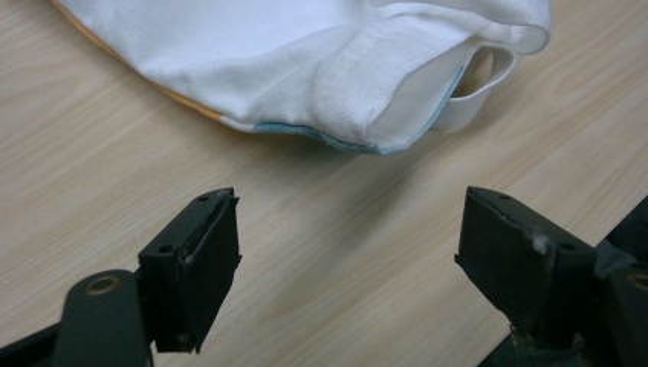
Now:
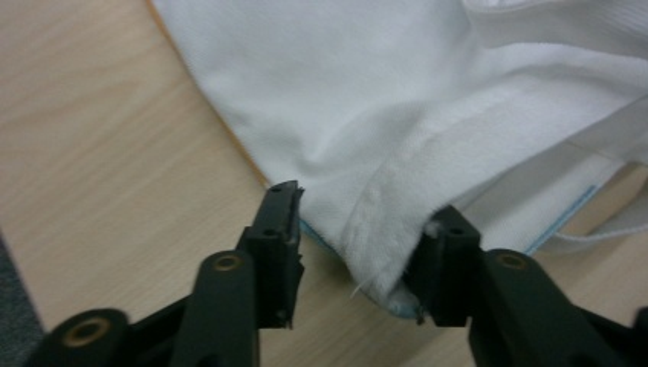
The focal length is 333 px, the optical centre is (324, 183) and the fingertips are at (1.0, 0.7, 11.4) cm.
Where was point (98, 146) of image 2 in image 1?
[42, 129]
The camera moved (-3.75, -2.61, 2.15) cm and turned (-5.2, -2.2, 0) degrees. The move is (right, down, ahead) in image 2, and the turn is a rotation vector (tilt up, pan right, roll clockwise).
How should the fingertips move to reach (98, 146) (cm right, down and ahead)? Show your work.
In image 1: (42, 129)
Lens distortion: small
With the camera's turn undone = (42, 129) rotated by (5.2, 2.2, 0) degrees = (58, 100)
Parallax in y = 100 - 146 = -46 px
Pixels from centre = 100 - 183 = -83 px
Depth = (focal length * move down - pixels from centre * move ahead) / parallax = (333 * (-2.61) - (-83) * 2.15) / (-46) = (-869.13 - (-178.45)) / (-46) = -690.68 / (-46) = 15.0 cm
Right of the camera = (x - centre x) * depth / focal length = (98 - 324) * 15.0 / 333 = -10.2 cm
Down from the camera = (y - centre y) * depth / focal length = (146 - 183) * 15.0 / 333 = -1.7 cm
Offset = (right, down, depth) - fingertips = (-10.2, -1.7, 15.0) - (1.0, 0.7, 11.4) = (-11.2, -2.4, 3.6) cm
Between the fingers? no
